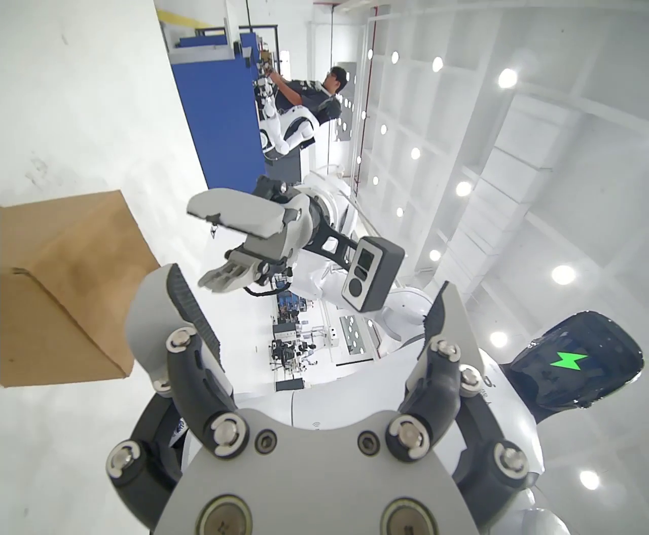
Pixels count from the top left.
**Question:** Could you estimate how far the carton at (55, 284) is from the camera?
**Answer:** 0.3 feet.

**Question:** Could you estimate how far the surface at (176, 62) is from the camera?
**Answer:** 2.7 feet.

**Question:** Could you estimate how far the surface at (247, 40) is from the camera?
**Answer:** 7.1 feet.

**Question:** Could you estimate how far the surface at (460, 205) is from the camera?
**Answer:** 17.4 feet.

